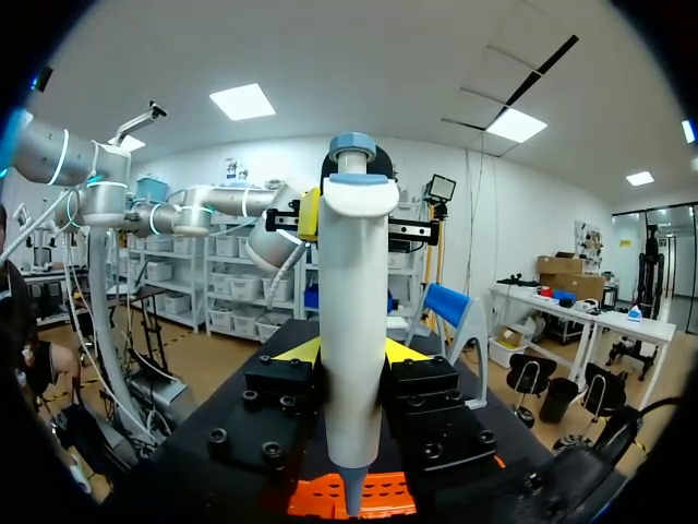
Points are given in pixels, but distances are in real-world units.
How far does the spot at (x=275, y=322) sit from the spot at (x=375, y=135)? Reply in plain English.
My estimate is 8.5 feet.
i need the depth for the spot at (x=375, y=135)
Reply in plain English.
It's roughly 8.9 feet from the lens.
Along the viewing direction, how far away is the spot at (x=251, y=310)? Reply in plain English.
Roughly 8.1 feet from the viewpoint.
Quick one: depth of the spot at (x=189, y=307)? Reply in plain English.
The depth is 8.5 feet.
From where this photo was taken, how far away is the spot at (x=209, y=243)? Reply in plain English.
7.8 feet, roughly.
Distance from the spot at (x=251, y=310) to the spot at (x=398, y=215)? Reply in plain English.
Roughly 6.4 feet.
